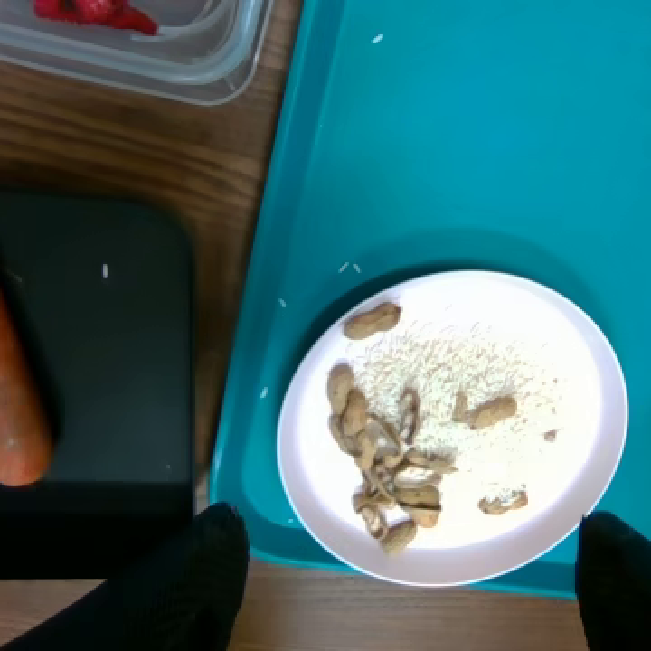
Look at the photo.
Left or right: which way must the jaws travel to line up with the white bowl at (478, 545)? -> right
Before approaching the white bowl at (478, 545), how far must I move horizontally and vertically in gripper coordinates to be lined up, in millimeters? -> right 39 millimeters, then down 199 millimeters
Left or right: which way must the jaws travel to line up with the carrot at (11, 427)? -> left
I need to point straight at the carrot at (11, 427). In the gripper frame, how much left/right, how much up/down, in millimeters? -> left 182 millimeters, then down 85 millimeters
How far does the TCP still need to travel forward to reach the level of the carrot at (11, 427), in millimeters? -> 146 millimeters
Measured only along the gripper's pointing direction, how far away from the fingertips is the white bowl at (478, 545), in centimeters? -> 18.6 centimeters
